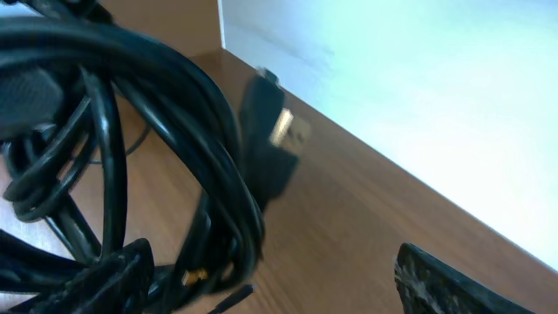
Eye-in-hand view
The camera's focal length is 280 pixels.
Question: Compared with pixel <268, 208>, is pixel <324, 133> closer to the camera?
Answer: No

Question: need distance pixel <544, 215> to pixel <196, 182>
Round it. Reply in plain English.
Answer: A string stretched from pixel <544, 215> to pixel <196, 182> would measure 0.61 meters.

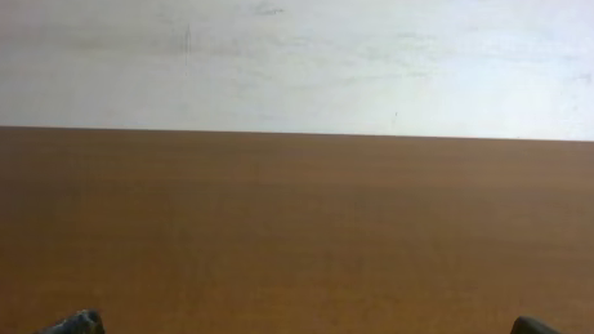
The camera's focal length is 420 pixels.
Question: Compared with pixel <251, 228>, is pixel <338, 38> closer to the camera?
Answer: No

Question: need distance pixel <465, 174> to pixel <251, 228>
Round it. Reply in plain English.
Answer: A string stretched from pixel <465, 174> to pixel <251, 228> would measure 0.29 meters.

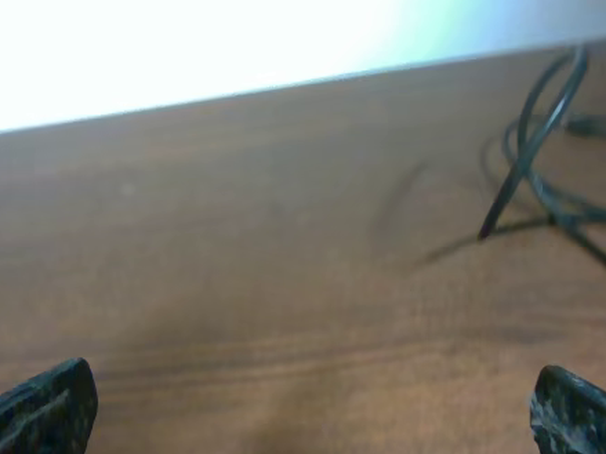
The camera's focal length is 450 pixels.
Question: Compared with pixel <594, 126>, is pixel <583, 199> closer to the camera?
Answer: Yes

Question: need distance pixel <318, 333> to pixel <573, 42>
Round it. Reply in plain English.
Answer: A string stretched from pixel <318, 333> to pixel <573, 42> would measure 0.54 meters.

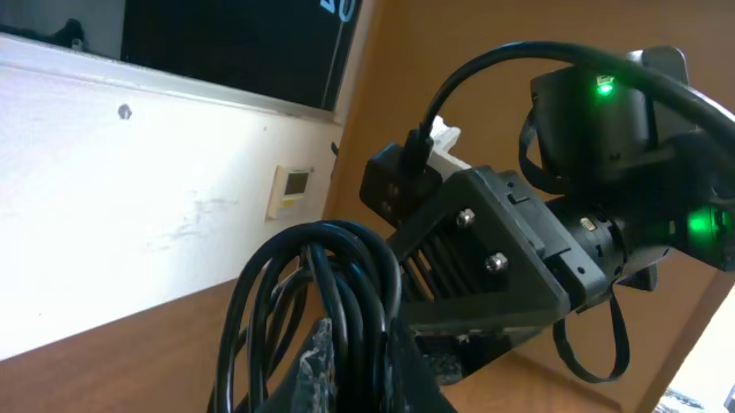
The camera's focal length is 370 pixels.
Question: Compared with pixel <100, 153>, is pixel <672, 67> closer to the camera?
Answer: Yes

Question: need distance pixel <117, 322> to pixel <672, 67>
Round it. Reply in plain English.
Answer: A string stretched from pixel <117, 322> to pixel <672, 67> would measure 0.73 meters.

